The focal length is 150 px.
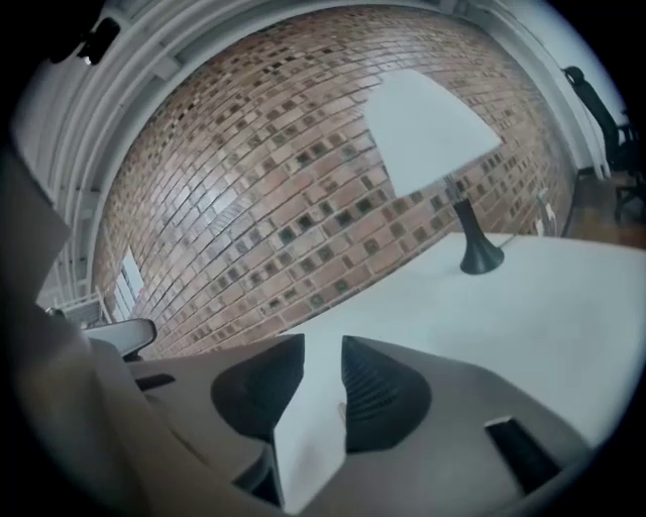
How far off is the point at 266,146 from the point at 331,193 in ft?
0.932

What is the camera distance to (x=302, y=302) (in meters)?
0.506

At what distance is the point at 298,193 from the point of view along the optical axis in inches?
18.08

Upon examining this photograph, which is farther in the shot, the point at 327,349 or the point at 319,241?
the point at 319,241

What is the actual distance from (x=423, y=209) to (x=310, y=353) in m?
0.539

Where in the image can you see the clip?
[341,413]

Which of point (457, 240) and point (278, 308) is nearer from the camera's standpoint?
point (457, 240)

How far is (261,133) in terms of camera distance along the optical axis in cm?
43.1

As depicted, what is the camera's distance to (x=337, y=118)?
0.409 metres

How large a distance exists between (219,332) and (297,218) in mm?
593

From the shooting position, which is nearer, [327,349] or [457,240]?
[327,349]

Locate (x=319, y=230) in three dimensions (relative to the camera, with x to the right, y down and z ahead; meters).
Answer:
(-0.008, -0.084, 0.471)

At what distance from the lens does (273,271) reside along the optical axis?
0.499 meters

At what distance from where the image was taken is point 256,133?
43.2cm

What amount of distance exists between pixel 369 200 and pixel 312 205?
7.12 inches

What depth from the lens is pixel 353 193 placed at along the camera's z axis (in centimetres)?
44.7

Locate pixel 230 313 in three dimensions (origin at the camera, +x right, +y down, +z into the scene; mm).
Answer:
(-365, 225, 535)

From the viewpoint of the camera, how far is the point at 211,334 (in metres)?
0.561
